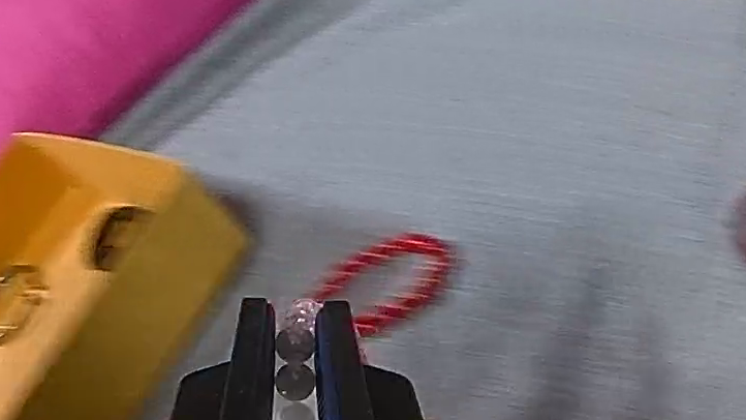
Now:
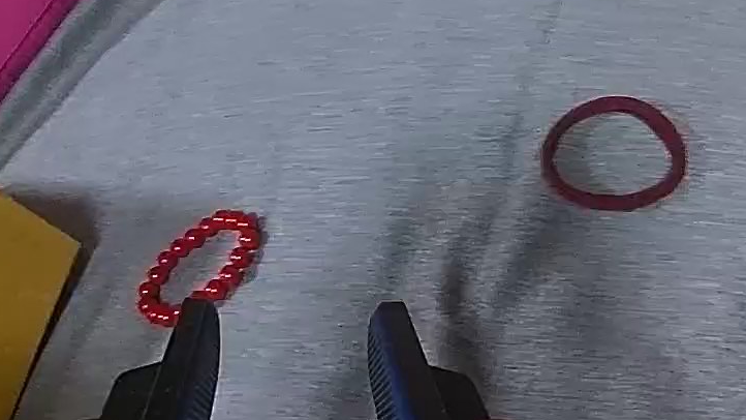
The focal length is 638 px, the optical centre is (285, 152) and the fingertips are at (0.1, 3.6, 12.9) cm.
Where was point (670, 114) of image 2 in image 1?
out of view
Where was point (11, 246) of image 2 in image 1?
[190, 227]
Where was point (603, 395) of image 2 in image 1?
out of view
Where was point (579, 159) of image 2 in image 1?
out of view
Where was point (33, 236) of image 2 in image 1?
[208, 222]
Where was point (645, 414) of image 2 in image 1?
out of view
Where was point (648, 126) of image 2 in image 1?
out of view
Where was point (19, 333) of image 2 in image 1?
[166, 320]
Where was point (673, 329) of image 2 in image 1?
out of view
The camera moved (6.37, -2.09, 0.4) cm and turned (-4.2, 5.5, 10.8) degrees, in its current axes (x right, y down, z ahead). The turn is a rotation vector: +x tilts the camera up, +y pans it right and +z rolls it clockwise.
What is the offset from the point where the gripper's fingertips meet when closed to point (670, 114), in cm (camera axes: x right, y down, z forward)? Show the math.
Match in image 1: out of view, so can't triangulate
Depth by eye: about 20.9 cm
Right of the camera: about 14.5 cm
Down from the camera: about -1.5 cm
From the fingertips = (right, down, depth) - fingertips = (14.5, -1.5, 20.9) - (0.1, 3.6, 12.9) = (14.4, -5.1, 8.0) cm
Between the fingers? no
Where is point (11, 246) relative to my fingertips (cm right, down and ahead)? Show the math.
Match in image 1: (190, 227)
Lens distortion: too large to triangulate
Depth by eye: about 28.8 cm
Right of the camera: about -13.3 cm
Down from the camera: about 4.6 cm
From the fingertips = (right, down, depth) - fingertips = (-13.3, 4.6, 28.8) - (0.1, 3.6, 12.9) = (-13.4, 1.0, 15.9) cm
Between the fingers? no
